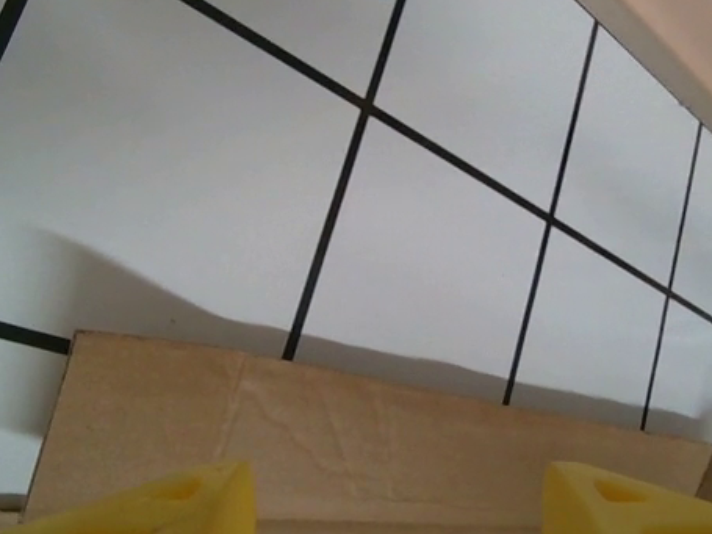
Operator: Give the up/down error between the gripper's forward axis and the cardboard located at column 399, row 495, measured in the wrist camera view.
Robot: down: 0.096 m
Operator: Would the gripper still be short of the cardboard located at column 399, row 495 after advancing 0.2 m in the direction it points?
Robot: no
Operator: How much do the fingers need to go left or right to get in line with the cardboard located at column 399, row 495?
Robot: right: 0.002 m
